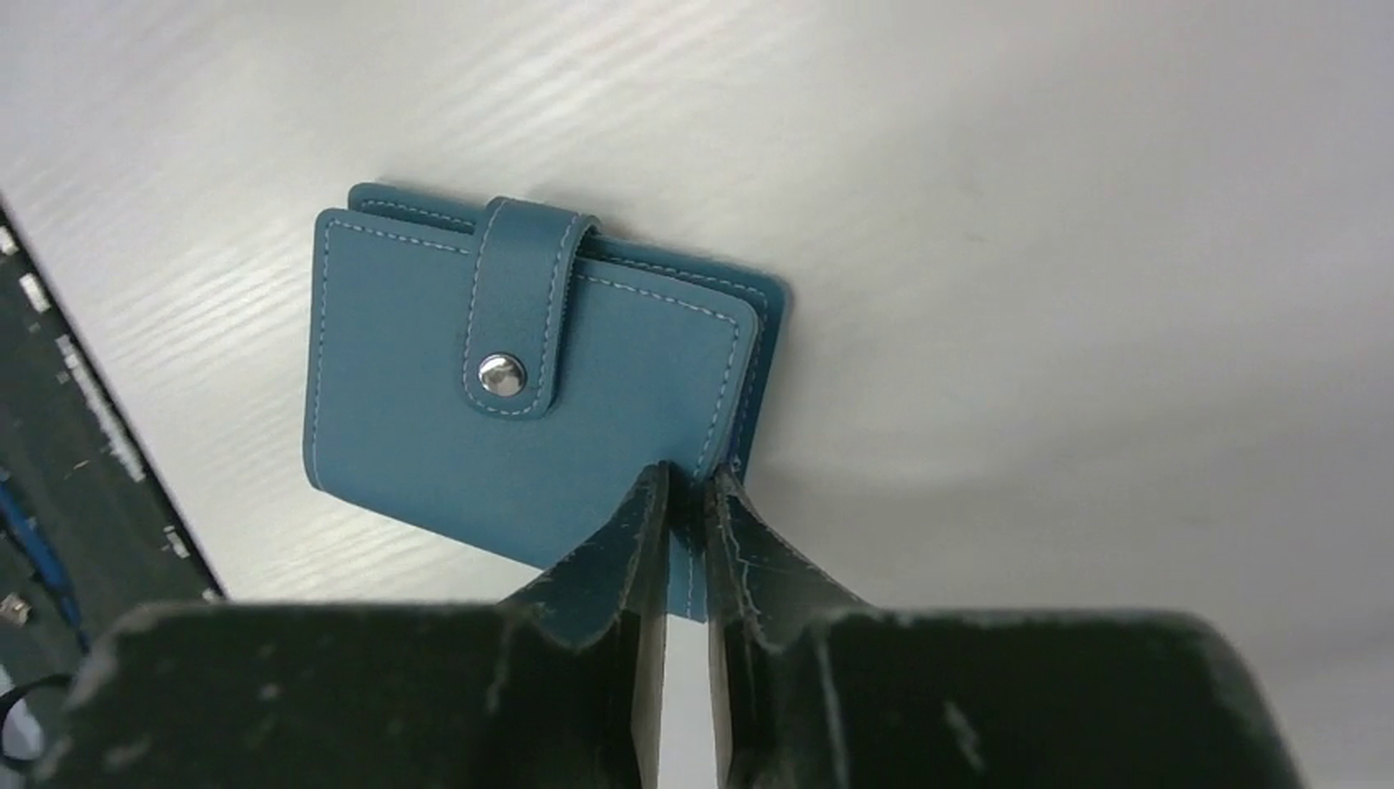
1. Judging by the image, how wide do you think the card holder is (m)? Roughly is fine. Just the number.
0.11
2. Say the depth of the card holder. I need it in m. Roughly is fine. Just the number.
0.15
